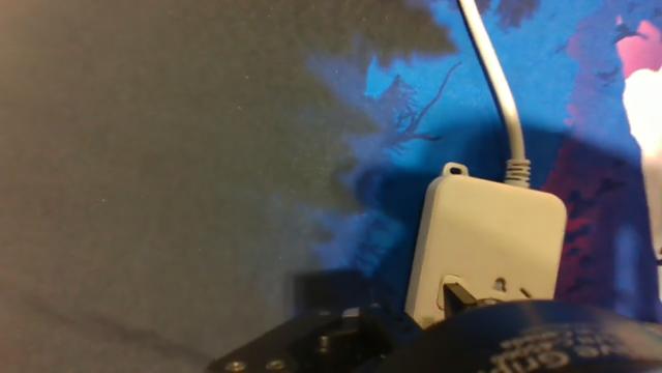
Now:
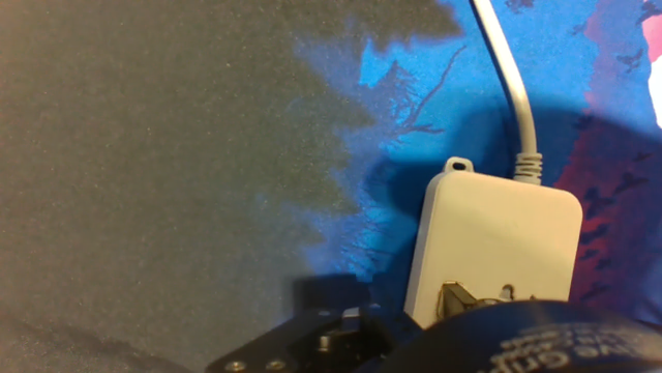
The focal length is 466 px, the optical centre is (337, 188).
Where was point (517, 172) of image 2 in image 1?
[508, 176]
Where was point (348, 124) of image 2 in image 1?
[355, 132]
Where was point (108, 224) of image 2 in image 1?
[135, 222]
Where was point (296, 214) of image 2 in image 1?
[308, 214]
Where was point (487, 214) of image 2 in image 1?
[481, 214]
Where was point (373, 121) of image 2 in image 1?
[378, 130]
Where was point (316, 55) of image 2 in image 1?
[326, 69]
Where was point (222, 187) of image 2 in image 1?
[241, 188]
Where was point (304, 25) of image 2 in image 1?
[316, 42]
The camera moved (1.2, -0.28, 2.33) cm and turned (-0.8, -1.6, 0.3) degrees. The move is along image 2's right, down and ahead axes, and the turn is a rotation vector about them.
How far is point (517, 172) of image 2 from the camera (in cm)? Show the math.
In image 1: (508, 176)
Lens distortion: small
Corrected for the turn = (508, 176) rotated by (0.8, 1.6, -0.3) degrees = (523, 168)
Shift in x = 523 - 517 = 6 px, too small to triangulate
Depth by eye ≈ 23.3 cm
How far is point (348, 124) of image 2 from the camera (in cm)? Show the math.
In image 1: (355, 132)
Lens distortion: small
Corrected for the turn = (355, 132) rotated by (0.8, 1.6, -0.3) degrees = (368, 125)
Shift in x = 368 - 348 = 20 px
Pixels from centre = 368 - 337 = 31 px
Depth = (focal length · move right - pixels from centre · move ahead) / shift = (466 · 1.2 - 31 · 2.33) / 20 = (559.2 - 72.23) / 20 = 486.97 / 20 = 24.3 cm
